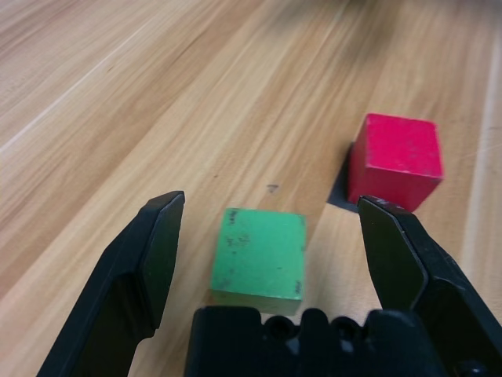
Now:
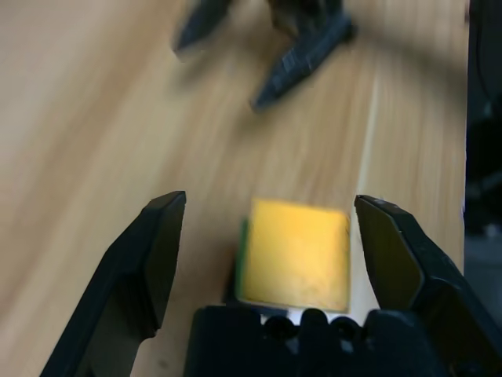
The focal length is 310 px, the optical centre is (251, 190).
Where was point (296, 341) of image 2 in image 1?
on the gripper
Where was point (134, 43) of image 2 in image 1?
out of view
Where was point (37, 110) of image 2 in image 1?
[158, 34]
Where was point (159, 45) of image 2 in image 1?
out of view
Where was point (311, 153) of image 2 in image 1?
[426, 85]
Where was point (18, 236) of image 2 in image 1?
[125, 120]
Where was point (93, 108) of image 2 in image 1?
[207, 36]
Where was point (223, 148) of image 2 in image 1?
[330, 72]
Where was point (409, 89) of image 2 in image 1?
out of view
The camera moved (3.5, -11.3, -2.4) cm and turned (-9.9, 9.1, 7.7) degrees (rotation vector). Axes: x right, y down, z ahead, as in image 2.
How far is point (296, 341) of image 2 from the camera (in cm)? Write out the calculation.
Match in image 1: it moves with the camera, so can't triangulate
Depth by eye ~ 6.0 cm
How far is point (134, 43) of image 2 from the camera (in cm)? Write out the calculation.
Match in image 1: out of view, so can't triangulate
Depth by eye ~ 31.3 cm
